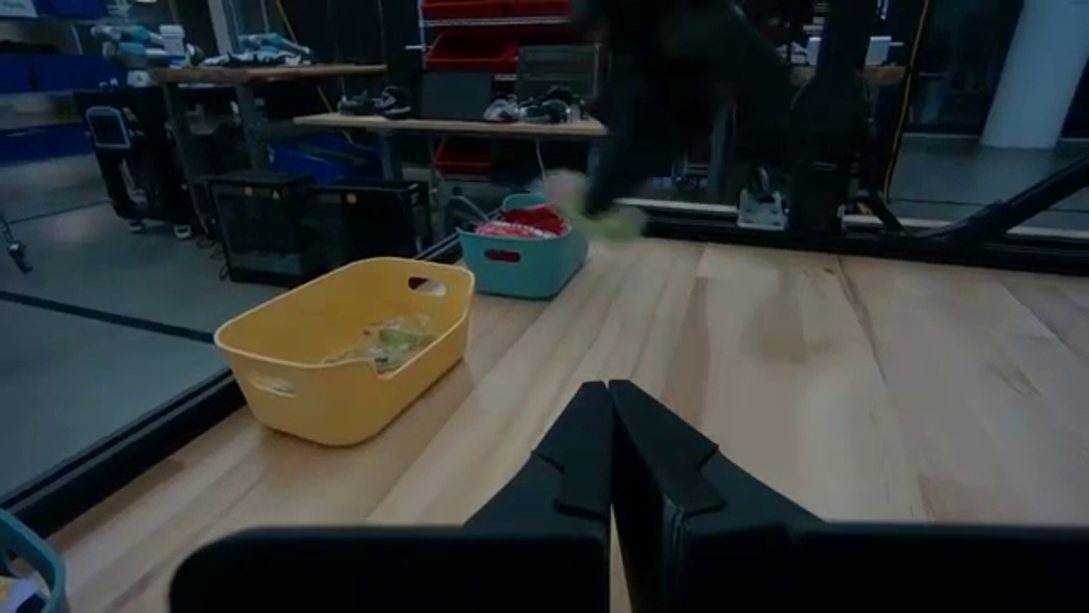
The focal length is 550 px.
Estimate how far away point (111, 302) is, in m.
2.545
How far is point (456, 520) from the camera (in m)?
0.260
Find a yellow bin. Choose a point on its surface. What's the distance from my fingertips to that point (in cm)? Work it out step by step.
Where the fingertips would meet: pixel (599, 407), depth ~ 11.0 cm
Yellow bin: pixel (330, 402), depth ~ 28.9 cm
Ahead = object depth - fingertip depth = 28.9 - 11.0 = 17.9 cm
Right of the fingertips ~ -12.4 cm
Down from the fingertips ~ 2.9 cm
Straight-line distance = sqrt(ahead**2 + right**2 + down**2) = sqrt(17.9**2 + (-12.4)**2 + 2.9**2) = 22.0 cm
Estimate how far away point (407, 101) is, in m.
2.870
